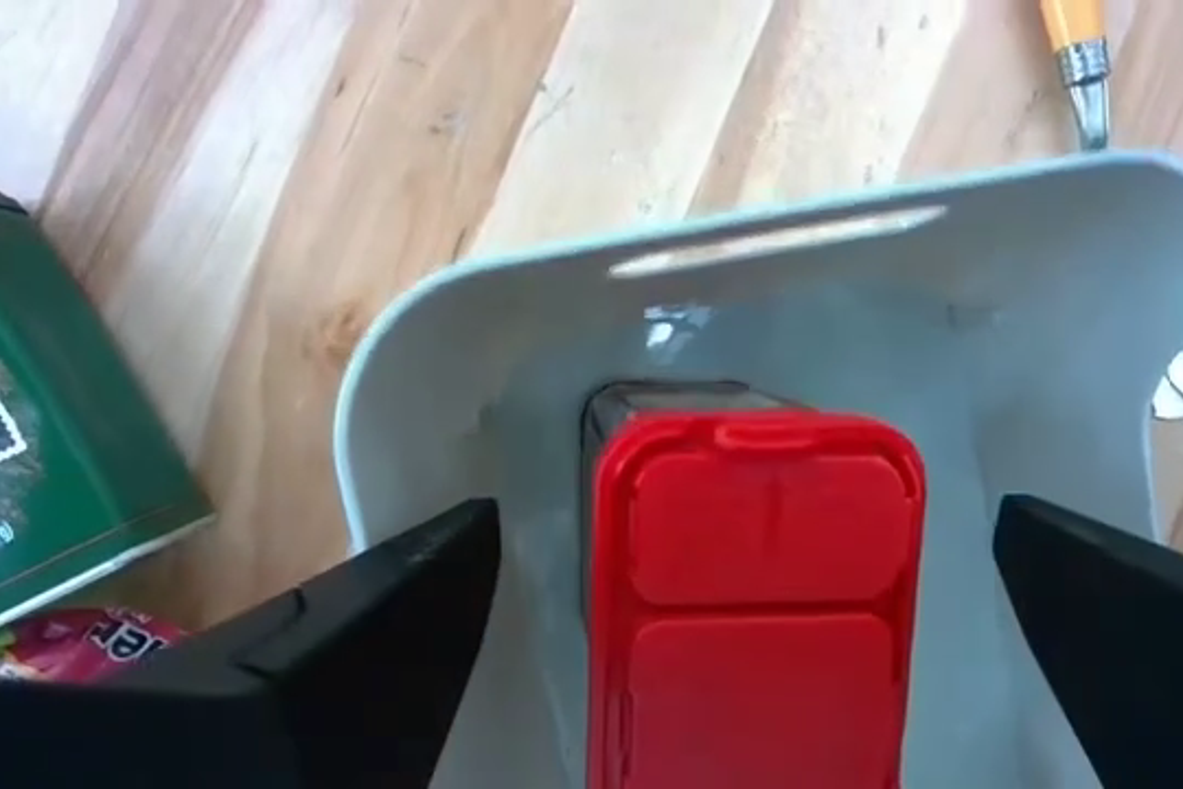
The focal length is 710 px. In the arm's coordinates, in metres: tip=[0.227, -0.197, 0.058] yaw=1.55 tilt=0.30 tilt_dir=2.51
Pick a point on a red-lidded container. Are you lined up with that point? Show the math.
Red-lidded container: at (759, 502)
Going straight down, the gripper lands at: (750, 525)
Gap right in the picture: about -0.003 m
Gap up in the picture: about 0.007 m
Picture right, in the arm's axes = (cos(yaw), sin(yaw)) = (cos(1.55), sin(1.55)) = (0.021, 1.000)
Picture up, in the arm's axes = (-sin(yaw), cos(yaw)) = (-1.000, 0.021)
Move = gap right * picture right + gap up * picture up = -0.003 * (0.021, 1.000) + 0.007 * (-1.000, 0.021) = (-0.007, -0.003) m
New position = tip + move = (0.227, -0.197) + (-0.007, -0.003) = (0.220, -0.200) m
Distance to move = sqrt((-0.007)^2 + (-0.003)^2) = 0.008 m
Lined up (within 0.02 m)? 0.008 < 0.02, so yes
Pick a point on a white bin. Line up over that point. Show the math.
White bin: at (973, 307)
Going straight down, the gripper lands at: (750, 525)
Gap right in the picture: about 0.077 m
Gap up in the picture: about 0.035 m
Picture right, in the arm's axes = (cos(yaw), sin(yaw)) = (cos(1.55), sin(1.55)) = (0.021, 1.000)
Picture up, in the arm's axes = (-sin(yaw), cos(yaw)) = (-1.000, 0.021)
Move = gap right * picture right + gap up * picture up = 0.077 * (0.021, 1.000) + 0.035 * (-1.000, 0.021) = (-0.033, 0.078) m
New position = tip + move = (0.227, -0.197) + (-0.033, 0.078) = (0.194, -0.119) m
Distance to move = sqrt((-0.033)^2 + 0.078^2) = 0.085 m
Lined up already (within 0.02 m)? 0.085 >= 0.02, so no
